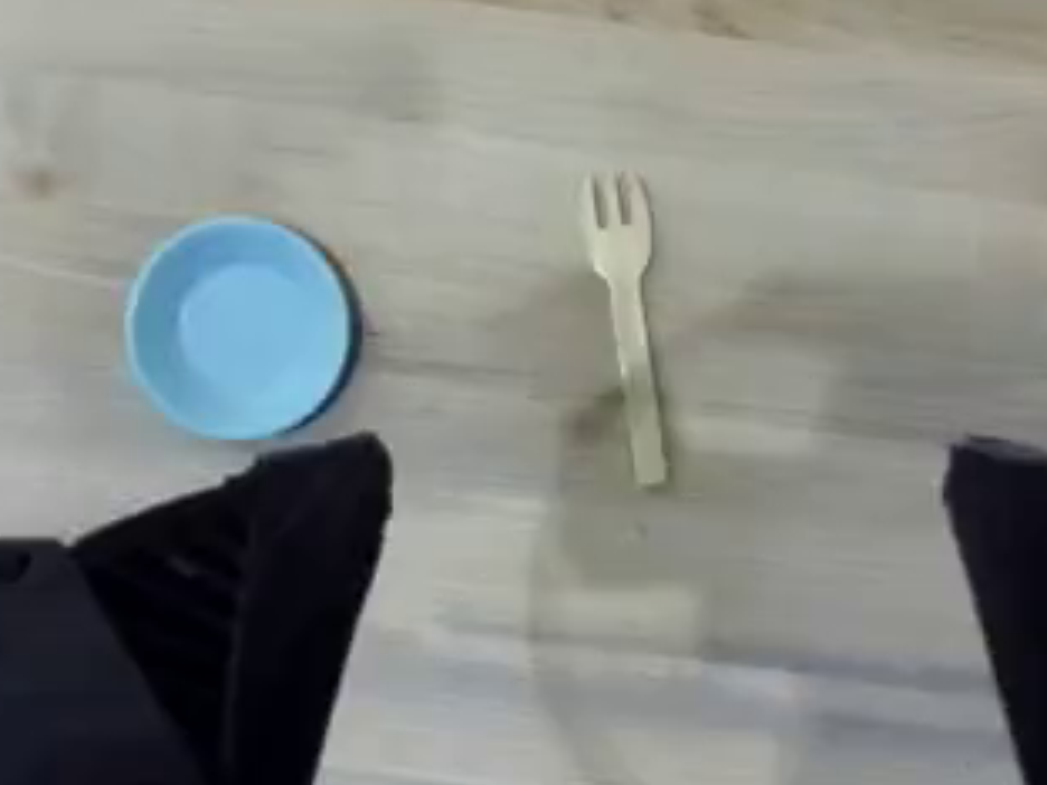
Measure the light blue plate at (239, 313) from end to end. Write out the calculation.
True size ≈ 7.9 cm
Edge pixels: (129, 328), (354, 328)
Size in the image = 354 - 129 = 225 px
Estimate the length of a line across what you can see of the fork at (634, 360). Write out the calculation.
True size ≈ 11.0 cm
Edge pixels: (612, 180), (650, 486)
Size in the image = √((650 - 612)² + (486 - 180)²) = 308 px
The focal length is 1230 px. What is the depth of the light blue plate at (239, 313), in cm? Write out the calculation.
Depth = focal length · true size / size in the image = 1230 · 7.9 / 225 = 43.2 cm
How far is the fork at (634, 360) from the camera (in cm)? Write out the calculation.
Depth = focal length · true size / size in the image = 1230 · 11.0 / 308 = 43.9 cm
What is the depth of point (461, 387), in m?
0.443
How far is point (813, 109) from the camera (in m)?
0.442
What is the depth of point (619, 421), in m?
0.443
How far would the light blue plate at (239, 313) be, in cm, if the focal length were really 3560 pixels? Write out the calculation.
Depth = focal length · true size / size in the image = 3560 · 7.9 / 225 = 125.0 cm
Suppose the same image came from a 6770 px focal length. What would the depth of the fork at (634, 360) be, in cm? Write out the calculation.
Depth = focal length · true size / size in the image = 6770 · 11.0 / 308 = 241.8 cm
